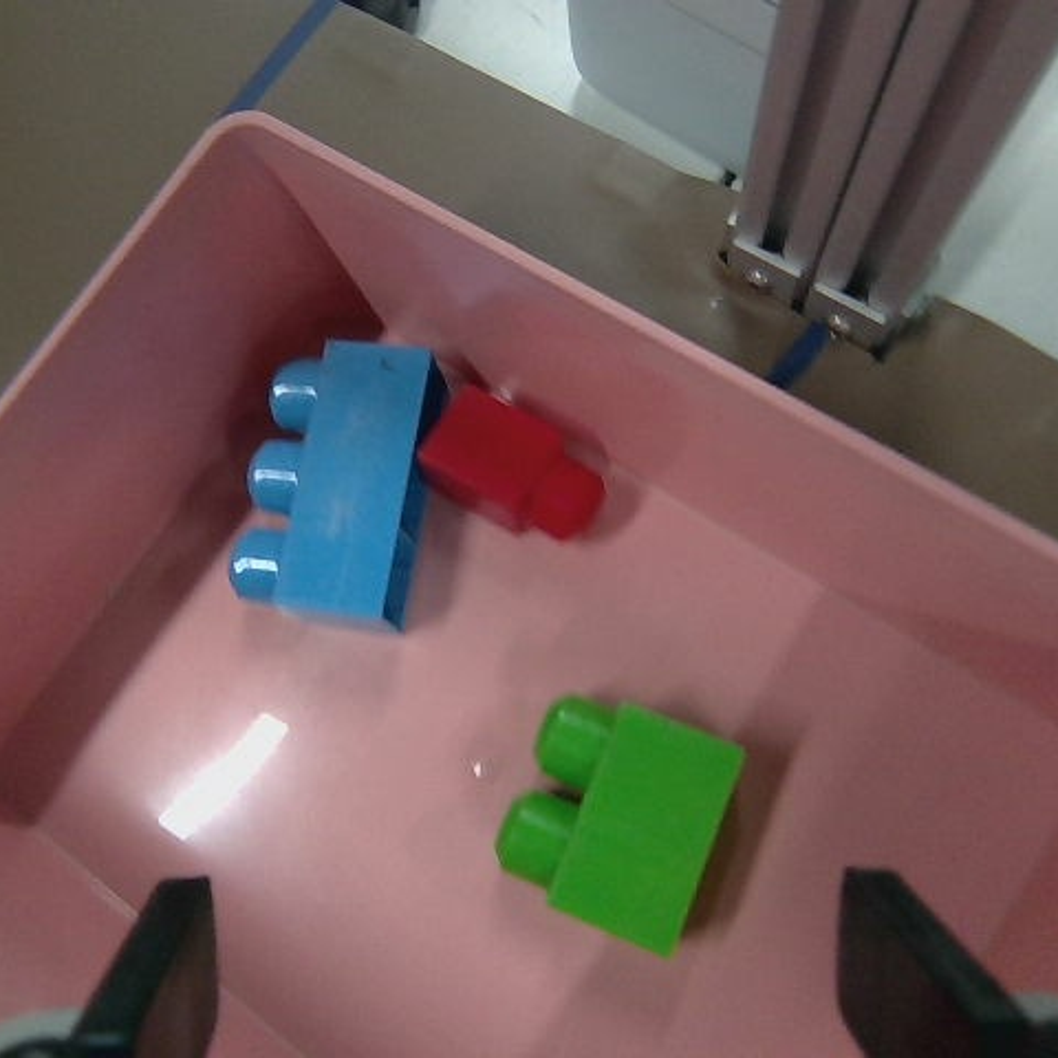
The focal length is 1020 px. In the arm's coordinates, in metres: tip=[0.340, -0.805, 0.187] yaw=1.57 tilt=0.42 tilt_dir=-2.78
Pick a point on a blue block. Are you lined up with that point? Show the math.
Blue block: pixel (364, 402)
Going straight down, the gripper lands at: (568, 874)
Gap right in the image ≈ -0.060 m
Gap up in the image ≈ 0.150 m
Image right, in the arm's axes = (cos(yaw), sin(yaw)) = (cos(1.57), sin(1.57)) = (0.001, 1.000)
Image up, in the arm's axes = (-sin(yaw), cos(yaw)) = (-1.000, 0.001)
Move = gap right × image right + gap up × image up = -0.060 × (0.001, 1.000) + 0.150 × (-1.000, 0.001) = (-0.150, -0.060) m
Target = tip + move = (0.340, -0.805) + (-0.150, -0.060) = (0.190, -0.865) m
Distance to move = √((-0.150)² + (-0.060)²) = 0.162 m
Lined up (within 0.02 m)? 0.162 ≥ 0.02, so no
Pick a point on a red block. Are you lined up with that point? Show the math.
Red block: pixel (492, 452)
Going straight down, the gripper lands at: (568, 874)
Gap right in the image ≈ -0.018 m
Gap up in the image ≈ 0.131 m
Image right, in the arm's axes = (cos(yaw), sin(yaw)) = (cos(1.57), sin(1.57)) = (0.001, 1.000)
Image up, in the arm's axes = (-sin(yaw), cos(yaw)) = (-1.000, 0.001)
Move = gap right × image right + gap up × image up = -0.018 × (0.001, 1.000) + 0.131 × (-1.000, 0.001) = (-0.131, -0.018) m
Target = tip + move = (0.340, -0.805) + (-0.131, -0.018) = (0.209, -0.823) m
Distance to move = √((-0.131)² + (-0.018)²) = 0.132 m
Lined up (within 0.02 m)? 0.132 ≥ 0.02, so no
